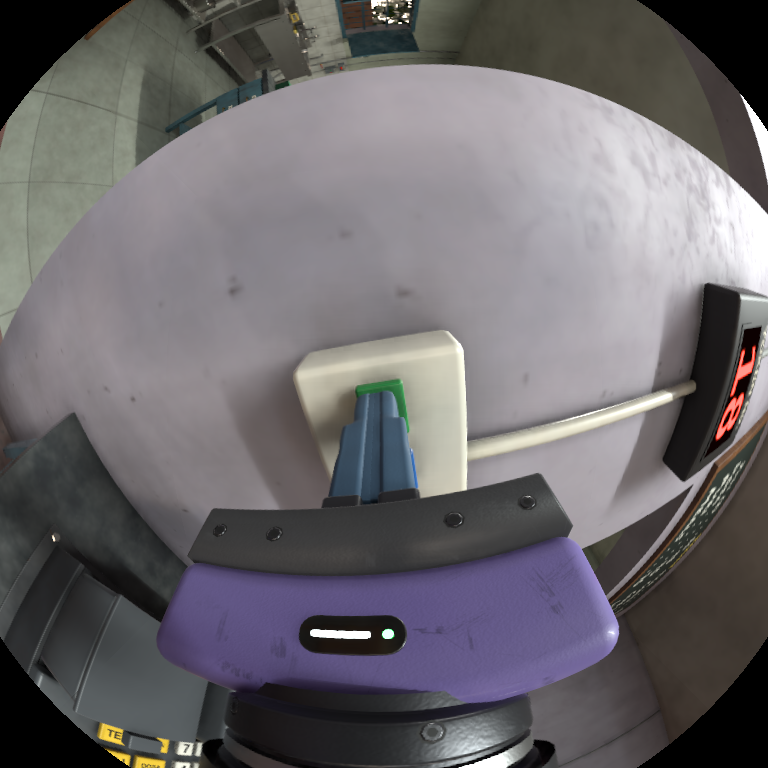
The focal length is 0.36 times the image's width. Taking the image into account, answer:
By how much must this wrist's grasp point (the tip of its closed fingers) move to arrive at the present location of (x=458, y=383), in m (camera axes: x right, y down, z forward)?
(0.045, -0.017, 0.001)

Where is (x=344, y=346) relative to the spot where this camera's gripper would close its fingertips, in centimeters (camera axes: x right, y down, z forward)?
(-2.3, -4.1, 2.5)

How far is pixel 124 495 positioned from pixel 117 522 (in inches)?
1.85

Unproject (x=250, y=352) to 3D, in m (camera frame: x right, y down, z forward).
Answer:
(-0.097, -0.023, 0.186)

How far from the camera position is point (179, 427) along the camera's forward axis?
0.702 feet

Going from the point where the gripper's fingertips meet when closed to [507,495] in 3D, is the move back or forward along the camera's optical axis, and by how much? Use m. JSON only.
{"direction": "back", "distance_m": 0.095}

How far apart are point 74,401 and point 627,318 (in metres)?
0.638

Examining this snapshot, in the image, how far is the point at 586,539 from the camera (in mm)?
317

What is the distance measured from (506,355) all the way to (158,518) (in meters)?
0.497

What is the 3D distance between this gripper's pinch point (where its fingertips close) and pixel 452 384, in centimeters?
4.5

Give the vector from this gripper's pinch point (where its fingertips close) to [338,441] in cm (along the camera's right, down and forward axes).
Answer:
(-2.6, 1.9, 1.7)

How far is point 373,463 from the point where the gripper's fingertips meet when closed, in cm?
6.0

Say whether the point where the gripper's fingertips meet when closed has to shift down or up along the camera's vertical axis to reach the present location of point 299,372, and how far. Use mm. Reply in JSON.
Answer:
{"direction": "up", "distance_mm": 23}

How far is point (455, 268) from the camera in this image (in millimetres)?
164

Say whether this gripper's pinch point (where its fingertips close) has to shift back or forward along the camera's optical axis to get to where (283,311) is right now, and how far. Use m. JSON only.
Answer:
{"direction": "forward", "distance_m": 0.021}

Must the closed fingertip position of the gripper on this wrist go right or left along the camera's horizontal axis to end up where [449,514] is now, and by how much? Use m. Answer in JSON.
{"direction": "right", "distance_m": 0.017}

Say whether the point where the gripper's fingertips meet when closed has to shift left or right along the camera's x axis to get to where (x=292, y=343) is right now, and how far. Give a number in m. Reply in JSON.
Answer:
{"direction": "left", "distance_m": 0.061}

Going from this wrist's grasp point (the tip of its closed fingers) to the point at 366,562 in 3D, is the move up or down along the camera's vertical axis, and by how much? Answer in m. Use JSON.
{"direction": "down", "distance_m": 0.020}

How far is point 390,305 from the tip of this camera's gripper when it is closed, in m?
0.071

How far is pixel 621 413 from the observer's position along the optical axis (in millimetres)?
194
